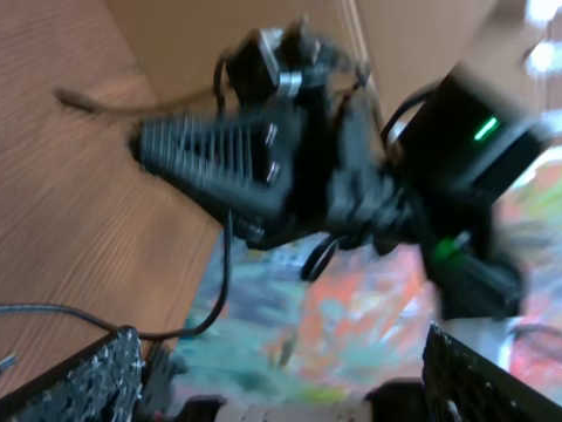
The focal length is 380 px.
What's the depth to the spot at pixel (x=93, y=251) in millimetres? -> 565 mm
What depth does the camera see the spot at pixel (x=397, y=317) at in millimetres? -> 1180 mm
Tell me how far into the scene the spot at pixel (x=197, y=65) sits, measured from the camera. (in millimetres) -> 759 mm
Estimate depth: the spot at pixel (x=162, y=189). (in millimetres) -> 766 mm
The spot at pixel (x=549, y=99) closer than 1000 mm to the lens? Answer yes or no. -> yes
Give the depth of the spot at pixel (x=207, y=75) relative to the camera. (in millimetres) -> 770 mm
